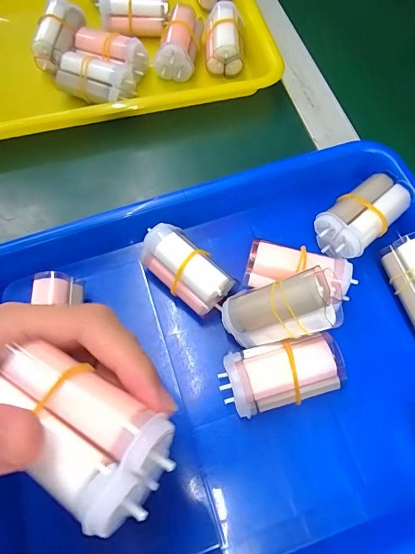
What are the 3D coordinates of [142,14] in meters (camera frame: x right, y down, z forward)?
(-0.064, -0.258, 0.353)

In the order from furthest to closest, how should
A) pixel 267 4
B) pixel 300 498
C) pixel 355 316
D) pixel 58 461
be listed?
pixel 267 4 > pixel 355 316 > pixel 300 498 > pixel 58 461

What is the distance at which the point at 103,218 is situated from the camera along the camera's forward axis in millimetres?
263

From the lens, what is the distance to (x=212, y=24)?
0.337 m

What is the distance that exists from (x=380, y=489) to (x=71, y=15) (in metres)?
0.460

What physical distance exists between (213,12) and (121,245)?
0.792 feet

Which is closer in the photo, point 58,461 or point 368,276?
point 58,461

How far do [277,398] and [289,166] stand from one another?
0.540 ft

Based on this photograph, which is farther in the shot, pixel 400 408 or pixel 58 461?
pixel 400 408

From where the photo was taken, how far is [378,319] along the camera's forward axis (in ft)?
0.839

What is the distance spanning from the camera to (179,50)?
1.055ft

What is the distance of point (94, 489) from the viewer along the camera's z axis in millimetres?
110

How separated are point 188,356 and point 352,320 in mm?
112

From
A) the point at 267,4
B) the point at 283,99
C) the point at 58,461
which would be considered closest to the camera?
the point at 58,461

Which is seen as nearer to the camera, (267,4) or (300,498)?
(300,498)

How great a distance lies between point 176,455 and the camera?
0.750 feet

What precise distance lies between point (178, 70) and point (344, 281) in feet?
0.807

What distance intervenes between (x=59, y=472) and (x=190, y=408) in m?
0.136

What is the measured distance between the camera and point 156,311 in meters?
0.264

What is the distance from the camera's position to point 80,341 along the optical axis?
0.473 ft

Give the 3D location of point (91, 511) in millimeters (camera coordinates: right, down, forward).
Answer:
(-34, 67, 111)

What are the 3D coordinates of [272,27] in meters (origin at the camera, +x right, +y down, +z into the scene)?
(0.107, -0.412, 0.596)

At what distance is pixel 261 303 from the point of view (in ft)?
0.742
